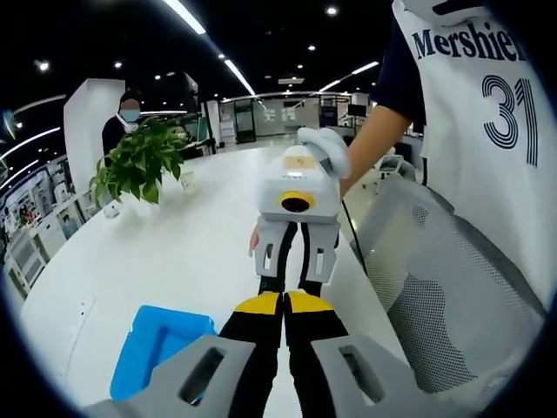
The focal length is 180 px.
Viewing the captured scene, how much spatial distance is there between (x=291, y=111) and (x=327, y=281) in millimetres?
5641

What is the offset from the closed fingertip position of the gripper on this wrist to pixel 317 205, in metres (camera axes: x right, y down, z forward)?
(0.028, -0.063, 0.036)

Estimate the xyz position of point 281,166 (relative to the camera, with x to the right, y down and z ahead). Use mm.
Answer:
(2, -35, 144)

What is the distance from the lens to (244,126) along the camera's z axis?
16.332 ft

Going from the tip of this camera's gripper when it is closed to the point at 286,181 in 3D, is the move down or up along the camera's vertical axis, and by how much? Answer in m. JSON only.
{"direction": "up", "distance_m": 0.080}

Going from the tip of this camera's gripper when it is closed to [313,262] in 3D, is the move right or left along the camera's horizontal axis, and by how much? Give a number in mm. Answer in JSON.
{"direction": "right", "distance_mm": 30}

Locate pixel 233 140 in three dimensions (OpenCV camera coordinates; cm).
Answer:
(-137.1, -208.5, 511.7)

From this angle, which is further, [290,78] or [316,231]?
[290,78]

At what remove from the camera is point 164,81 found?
2.69 m

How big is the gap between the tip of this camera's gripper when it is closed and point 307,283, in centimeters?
5.5

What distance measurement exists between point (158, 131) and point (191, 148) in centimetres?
129.8

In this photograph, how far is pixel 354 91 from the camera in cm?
469.8

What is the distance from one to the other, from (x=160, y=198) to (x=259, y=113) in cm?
502.5

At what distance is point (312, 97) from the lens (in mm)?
4807

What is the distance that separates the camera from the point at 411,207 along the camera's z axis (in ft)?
0.81

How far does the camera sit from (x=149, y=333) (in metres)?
0.17

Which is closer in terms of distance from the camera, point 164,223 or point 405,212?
point 405,212

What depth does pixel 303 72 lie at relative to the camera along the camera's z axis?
13.099 ft

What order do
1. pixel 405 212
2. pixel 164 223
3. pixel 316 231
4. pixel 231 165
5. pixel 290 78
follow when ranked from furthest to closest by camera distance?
pixel 290 78, pixel 231 165, pixel 164 223, pixel 405 212, pixel 316 231

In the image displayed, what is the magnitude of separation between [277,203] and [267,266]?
0.253 ft

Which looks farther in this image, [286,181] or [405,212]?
[405,212]

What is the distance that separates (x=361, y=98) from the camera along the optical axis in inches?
187.24

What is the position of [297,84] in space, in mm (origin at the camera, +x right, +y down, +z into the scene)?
(547, -3832, 4604)

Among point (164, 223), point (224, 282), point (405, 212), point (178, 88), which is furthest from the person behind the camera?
point (178, 88)

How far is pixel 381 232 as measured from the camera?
30.0cm

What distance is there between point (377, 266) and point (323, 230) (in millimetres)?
197

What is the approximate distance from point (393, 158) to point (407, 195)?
2013 millimetres
